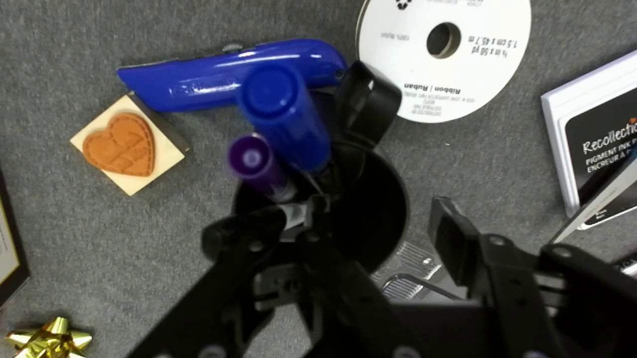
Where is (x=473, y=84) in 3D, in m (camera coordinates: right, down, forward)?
(0.095, -0.060, 0.226)

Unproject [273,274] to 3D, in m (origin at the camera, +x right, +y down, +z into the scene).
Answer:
(-0.014, 0.029, 0.114)

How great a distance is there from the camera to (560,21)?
230 mm

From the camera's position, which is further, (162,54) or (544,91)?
(544,91)

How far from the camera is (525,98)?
0.253 m

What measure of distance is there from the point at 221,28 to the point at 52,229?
8.12 inches

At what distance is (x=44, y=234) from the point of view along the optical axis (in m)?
0.285

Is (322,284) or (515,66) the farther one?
(515,66)

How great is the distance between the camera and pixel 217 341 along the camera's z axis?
8.1cm

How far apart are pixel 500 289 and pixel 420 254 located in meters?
0.226

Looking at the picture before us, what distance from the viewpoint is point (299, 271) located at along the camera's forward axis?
4.61 inches

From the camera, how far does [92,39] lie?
0.732 ft

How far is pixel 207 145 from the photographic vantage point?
25.9 centimetres

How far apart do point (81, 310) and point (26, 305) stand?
45mm

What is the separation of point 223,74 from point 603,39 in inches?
9.60

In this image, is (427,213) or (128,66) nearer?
(128,66)

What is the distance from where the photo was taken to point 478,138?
0.266m

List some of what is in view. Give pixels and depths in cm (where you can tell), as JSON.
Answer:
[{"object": "blue marker", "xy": [289, 114]}, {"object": "heart stamp", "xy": [127, 146], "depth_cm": 23.9}, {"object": "purple marker", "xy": [259, 167], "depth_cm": 13.7}, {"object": "blue utility knife", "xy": [224, 75], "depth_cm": 22.2}, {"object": "white disc-faced ribbon spool", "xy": [417, 84], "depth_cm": 22.5}]
